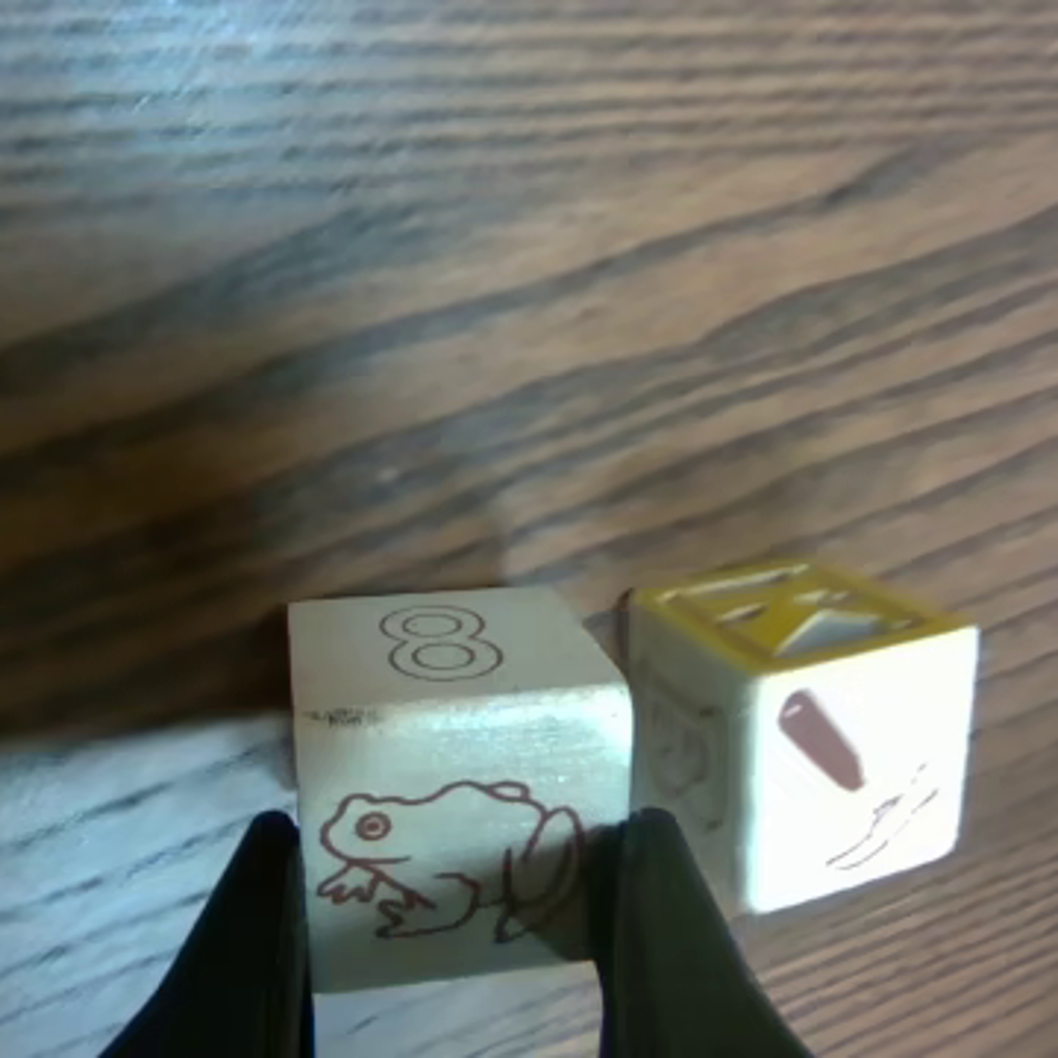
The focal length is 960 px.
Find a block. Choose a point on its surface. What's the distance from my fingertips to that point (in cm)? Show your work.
Where the fingertips would meet: at (434, 869), depth ≈ 9.5 cm
Block: at (456, 686), depth ≈ 9.0 cm
Forward = object depth − fingertip depth = 9.0 − 9.5 = -0.5 cm
Right of the fingertips ≈ 0.2 cm
Down from the fingertips ≈ -1.9 cm
Straight-line distance = √(forward² + right² + down²) = √((-0.5)² + 0.2² + (-1.9)²) = 2.0 cm
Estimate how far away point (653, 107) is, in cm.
11.1
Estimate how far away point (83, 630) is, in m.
0.106
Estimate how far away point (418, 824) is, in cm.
8.7
